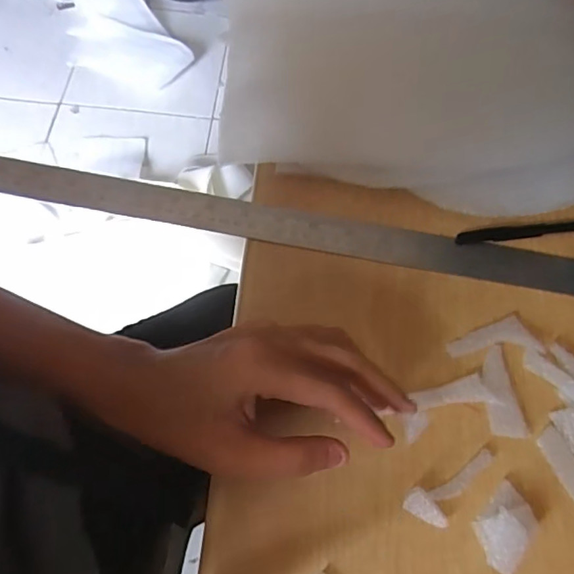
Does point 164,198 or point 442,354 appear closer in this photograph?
point 442,354

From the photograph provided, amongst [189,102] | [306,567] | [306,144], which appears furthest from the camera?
[189,102]

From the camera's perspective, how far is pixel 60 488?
0.423m

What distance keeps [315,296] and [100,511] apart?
0.273 meters

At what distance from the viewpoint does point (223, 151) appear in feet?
1.181

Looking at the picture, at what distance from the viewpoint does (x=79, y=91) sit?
135.2 centimetres

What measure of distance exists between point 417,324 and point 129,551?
1.074 feet

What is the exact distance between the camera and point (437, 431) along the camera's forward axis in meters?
0.311

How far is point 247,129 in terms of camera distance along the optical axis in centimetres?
36.8

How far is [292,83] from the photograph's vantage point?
36.8 centimetres

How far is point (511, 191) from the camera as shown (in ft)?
1.193

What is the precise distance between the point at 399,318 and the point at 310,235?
0.085 metres

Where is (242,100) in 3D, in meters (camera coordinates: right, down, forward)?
(-0.033, -0.140, 0.372)

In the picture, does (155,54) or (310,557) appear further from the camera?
(155,54)

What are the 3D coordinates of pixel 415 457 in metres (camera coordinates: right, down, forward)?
(0.077, 0.101, 0.307)

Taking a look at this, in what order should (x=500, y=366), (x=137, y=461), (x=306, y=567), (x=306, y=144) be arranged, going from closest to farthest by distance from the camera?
(x=306, y=567)
(x=500, y=366)
(x=306, y=144)
(x=137, y=461)

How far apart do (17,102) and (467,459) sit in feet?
4.643

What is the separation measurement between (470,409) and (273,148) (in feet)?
0.712

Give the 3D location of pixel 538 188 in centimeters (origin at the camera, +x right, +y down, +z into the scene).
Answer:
(18.4, -7.3, 36.4)

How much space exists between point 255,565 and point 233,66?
33.5 cm

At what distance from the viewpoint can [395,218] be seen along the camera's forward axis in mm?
364

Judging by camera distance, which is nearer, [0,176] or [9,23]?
[0,176]

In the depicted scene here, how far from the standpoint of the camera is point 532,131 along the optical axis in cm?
36.1
